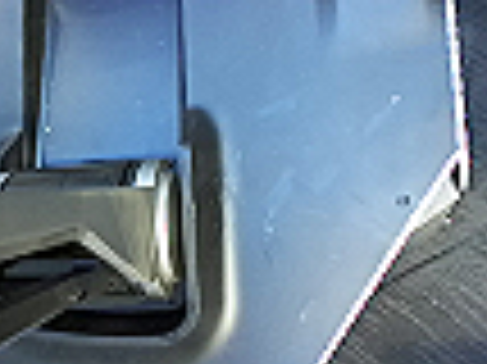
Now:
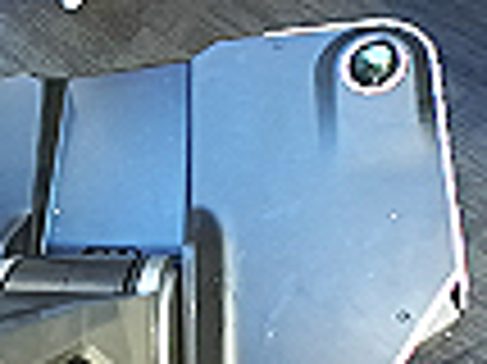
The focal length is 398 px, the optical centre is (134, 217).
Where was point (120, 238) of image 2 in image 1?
[115, 151]
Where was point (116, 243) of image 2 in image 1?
[110, 155]
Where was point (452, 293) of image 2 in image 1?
[453, 173]
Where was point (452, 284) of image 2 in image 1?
[453, 165]
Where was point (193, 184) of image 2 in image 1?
[188, 84]
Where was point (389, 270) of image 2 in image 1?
[388, 156]
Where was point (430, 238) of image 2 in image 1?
[431, 120]
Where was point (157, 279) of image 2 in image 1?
[152, 178]
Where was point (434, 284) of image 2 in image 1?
[435, 166]
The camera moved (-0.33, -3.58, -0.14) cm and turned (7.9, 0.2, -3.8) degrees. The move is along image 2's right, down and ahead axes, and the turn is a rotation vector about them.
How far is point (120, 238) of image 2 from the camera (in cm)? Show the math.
Same point in image 1: (115, 151)
Lens distortion: small
With the camera's turn undone = (115, 151) rotated by (-7.9, -0.2, 3.8) degrees = (116, 205)
Shift in y = 205 - 238 = -33 px
Pixels from centre = 205 - 217 = -12 px
Depth = (focal length × move down - pixels from centre × move ahead) / shift = (398 × (-3.58) - (-12) × (-0.14)) / (-33) = (-1424.84 - 1.68) / (-33) = -1426.52 / (-33) = 43.2 cm
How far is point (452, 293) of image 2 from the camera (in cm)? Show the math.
Same point in image 1: (453, 173)
Lens distortion: small
With the camera's turn undone = (453, 173) rotated by (-7.9, -0.2, 3.8) degrees = (450, 249)
Shift in y = 249 - 293 = -44 px
Pixels from centre = 249 - 217 = 32 px
Depth = (focal length × move down - pixels from centre × move ahead) / shift = (398 × (-3.58) - 32 × (-0.14)) / (-44) = (-1424.84 - (-4.48)) / (-44) = -1420.36 / (-44) = 32.3 cm
